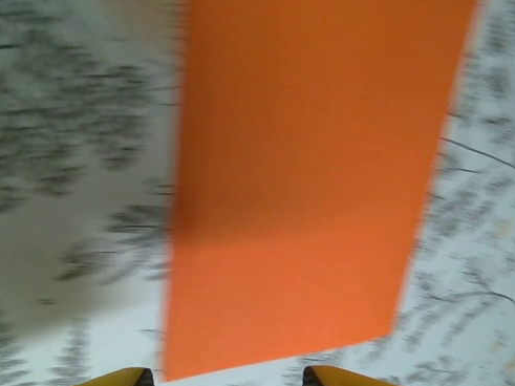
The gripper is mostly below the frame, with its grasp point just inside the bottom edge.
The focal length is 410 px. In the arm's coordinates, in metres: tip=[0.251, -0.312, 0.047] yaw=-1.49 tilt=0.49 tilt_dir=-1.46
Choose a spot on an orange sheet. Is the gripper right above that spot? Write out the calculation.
Orange sheet: pixel (318, 82)
Spot straight below the gripper: (177, 314)
Gap right in the picture ≈ 0.043 m
Gap up in the picture ≈ 0.062 m
Picture right, in the arm's axes = (cos(yaw), sin(yaw)) = (cos(-1.49), sin(-1.49)) = (0.081, -0.997)
Picture up, in the arm's axes = (-sin(yaw), cos(yaw)) = (0.997, 0.081)
Move = gap right × picture right + gap up × picture up = 0.043 × (0.081, -0.997) + 0.062 × (0.997, 0.081) = (0.065, -0.038) m
New position = tip + move = (0.251, -0.312) + (0.065, -0.038) = (0.316, -0.350) m
Distance to move = √(0.065² + (-0.038)²) = 0.075 m
Lined up (within 0.02 m)? 0.075 ≥ 0.02, so no
